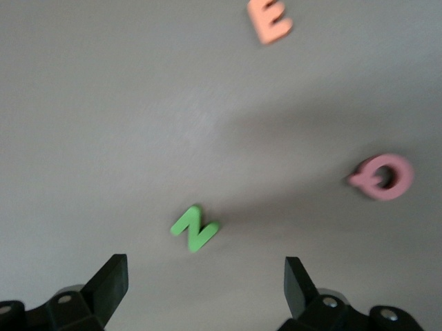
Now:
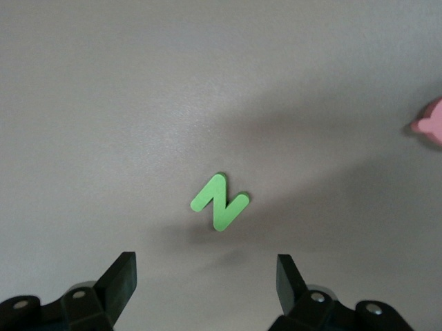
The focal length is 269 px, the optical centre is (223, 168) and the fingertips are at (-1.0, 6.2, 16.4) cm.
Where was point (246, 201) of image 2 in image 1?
[215, 229]
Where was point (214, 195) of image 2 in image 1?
[189, 223]
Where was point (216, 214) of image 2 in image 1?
[190, 239]
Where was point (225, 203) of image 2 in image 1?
[198, 230]
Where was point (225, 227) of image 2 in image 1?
[197, 249]
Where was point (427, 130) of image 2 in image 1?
[359, 183]
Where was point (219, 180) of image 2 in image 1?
[194, 211]
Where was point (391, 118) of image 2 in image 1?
[332, 171]
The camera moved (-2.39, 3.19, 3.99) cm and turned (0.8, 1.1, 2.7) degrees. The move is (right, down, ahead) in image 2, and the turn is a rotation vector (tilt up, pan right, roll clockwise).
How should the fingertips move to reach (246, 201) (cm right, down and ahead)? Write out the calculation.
Same point in image 1: (215, 229)
Lens distortion: small
Corrected for the turn = (215, 229) rotated by (-0.8, -1.1, -2.7) degrees = (213, 233)
Shift in x = 213 - 246 = -33 px
Pixels from centre = 213 - 223 = -10 px
Depth = (focal length * move right - pixels from centre * move ahead) / shift = (269 * (-2.39) - (-10) * 3.99) / (-33) = (-642.91 - (-39.9)) / (-33) = -603.01 / (-33) = 18.3 cm
Right of the camera = (x - centre x) * depth / focal length = (246 - 223) * 18.3 / 269 = 1.6 cm
Down from the camera = (y - centre y) * depth / focal length = (201 - 168) * 18.3 / 269 = 2.2 cm
Offset = (right, down, depth) - fingertips = (1.6, 2.2, 18.3) - (-1.0, 6.2, 16.4) = (2.6, -4.0, 1.9) cm
Would closing now pinch that exact spot? no
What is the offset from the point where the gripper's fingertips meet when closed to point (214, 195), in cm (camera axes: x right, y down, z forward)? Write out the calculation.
Same point in image 1: (189, 223)
Lens distortion: small
Corrected for the turn = (189, 223) rotated by (-0.8, -1.1, -2.7) degrees = (186, 229)
Shift in y = 229 - 195 = 34 px
Pixels from centre = 229 - 168 = 61 px
Depth = (focal length * move down - pixels from centre * move ahead) / shift = (269 * 3.19 - 61 * 3.99) / 34 = (858.11 - 243.39) / 34 = 614.72 / 34 = 18.1 cm
Right of the camera = (x - centre x) * depth / focal length = (214 - 223) * 18.1 / 269 = -0.6 cm
Down from the camera = (y - centre y) * depth / focal length = (195 - 168) * 18.1 / 269 = 1.8 cm
Offset = (right, down, depth) - fingertips = (-0.6, 1.8, 18.1) - (-1.0, 6.2, 16.4) = (0.4, -4.4, 1.7) cm
Would closing now pinch that exact spot? no
